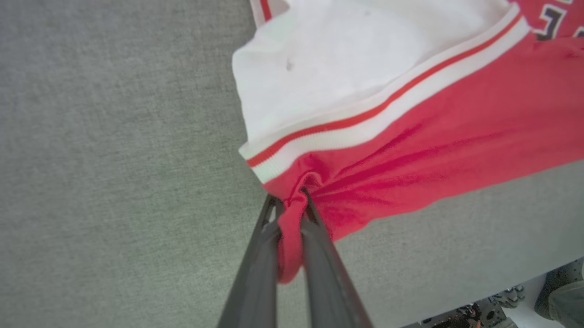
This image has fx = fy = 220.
Out of pixel (153, 289) and pixel (189, 39), the one further from the camera is pixel (153, 289).
The z-distance from the camera to pixel (60, 44) is 9.6 cm.
Looking through the camera, pixel (229, 149) is about 11.2 cm away.
Of pixel (200, 117) and pixel (499, 149), the more remote from the camera is pixel (499, 149).
Straight-line distance, pixel (153, 289) to pixel (200, 117): 10.4 cm.
Pixel (60, 44) and pixel (229, 149) sit about 9.0 cm from each other.
The camera sees pixel (122, 80) at a depth of 10.1 cm.
The real-world distance between pixel (499, 149) and pixel (189, 39) is approximately 18.7 cm.
